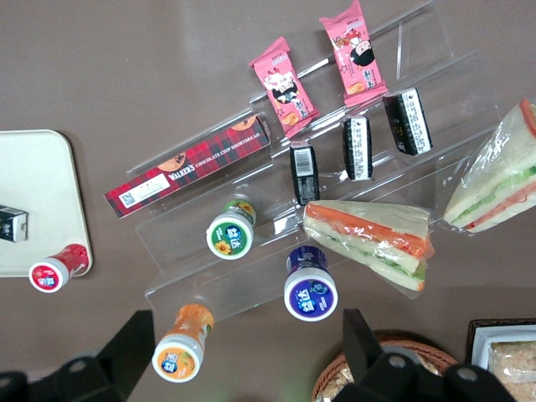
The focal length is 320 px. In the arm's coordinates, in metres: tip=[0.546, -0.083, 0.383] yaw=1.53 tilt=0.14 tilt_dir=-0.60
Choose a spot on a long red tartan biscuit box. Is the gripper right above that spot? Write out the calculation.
Long red tartan biscuit box: at (246, 137)
Spot straight below the gripper: (283, 177)
Offset right in the image: about -0.043 m
Offset up in the image: about 0.067 m
Image right, in the arm's axes = (cos(yaw), sin(yaw)) = (cos(1.53), sin(1.53)) = (0.041, 0.999)
Image up, in the arm's axes = (-sin(yaw), cos(yaw)) = (-0.999, 0.041)
Move = offset right * image right + offset up * image up = -0.043 * (0.041, 0.999) + 0.067 * (-0.999, 0.041) = (-0.069, -0.040) m
New position = tip + move = (0.546, -0.083) + (-0.069, -0.040) = (0.477, -0.123) m
Distance to move = sqrt((-0.069)^2 + (-0.040)^2) = 0.080 m
Lined up (within 0.02 m)? 0.080 >= 0.02, so no
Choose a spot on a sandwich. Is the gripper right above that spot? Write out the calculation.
Sandwich: at (496, 190)
Spot straight below the gripper: (283, 177)
Offset right in the image: about 0.217 m
Offset up in the image: about 0.018 m, ignoring height (the point only appears below the landing spot because of the viewpoint)
Image right, in the arm's axes = (cos(yaw), sin(yaw)) = (cos(1.53), sin(1.53)) = (0.041, 0.999)
Image up, in the arm's axes = (-sin(yaw), cos(yaw)) = (-0.999, 0.041)
Move = offset right * image right + offset up * image up = 0.217 * (0.041, 0.999) + 0.018 * (-0.999, 0.041) = (-0.009, 0.218) m
New position = tip + move = (0.546, -0.083) + (-0.009, 0.218) = (0.537, 0.135) m
Distance to move = sqrt((-0.009)^2 + 0.218^2) = 0.218 m
Lined up (within 0.02 m)? 0.218 >= 0.02, so no
